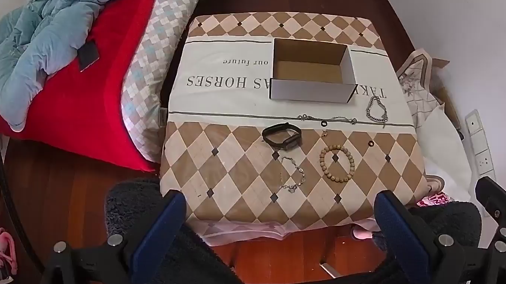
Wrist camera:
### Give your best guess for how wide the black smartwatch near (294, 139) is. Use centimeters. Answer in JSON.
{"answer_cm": 7.3}

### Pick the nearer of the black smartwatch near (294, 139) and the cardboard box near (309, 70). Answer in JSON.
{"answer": "black smartwatch"}

